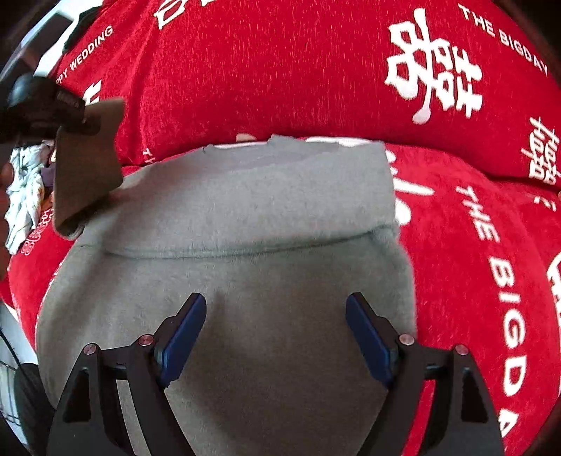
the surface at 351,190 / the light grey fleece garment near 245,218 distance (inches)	3.8
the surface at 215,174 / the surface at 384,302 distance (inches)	9.2
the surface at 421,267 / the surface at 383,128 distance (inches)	9.8
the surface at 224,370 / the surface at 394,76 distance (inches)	14.7
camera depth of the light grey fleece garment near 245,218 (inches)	7.1
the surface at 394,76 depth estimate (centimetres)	20.2
